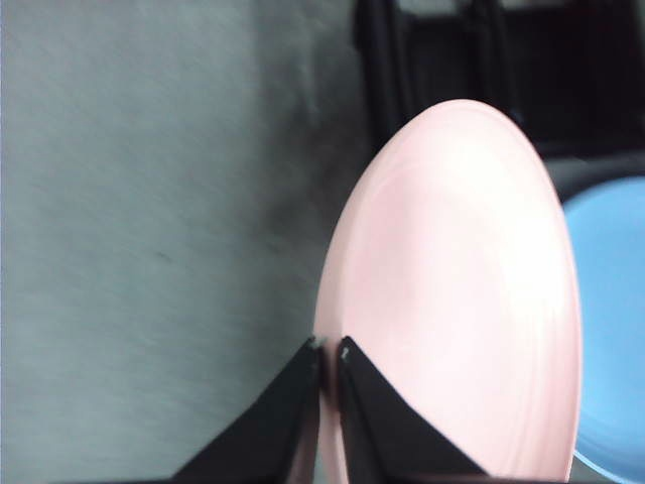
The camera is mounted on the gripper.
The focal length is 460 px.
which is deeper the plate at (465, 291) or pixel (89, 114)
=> The more distant is pixel (89, 114).
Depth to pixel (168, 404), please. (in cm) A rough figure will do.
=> Estimated at 30 centimeters.
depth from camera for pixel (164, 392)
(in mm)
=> Maybe 298 millimeters.
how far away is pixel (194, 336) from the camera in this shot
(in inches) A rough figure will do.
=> It's about 12 inches away.
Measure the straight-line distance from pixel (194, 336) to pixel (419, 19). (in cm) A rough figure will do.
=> I get 28 centimeters.
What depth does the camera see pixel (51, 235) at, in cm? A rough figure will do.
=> It's roughly 31 centimeters from the lens.
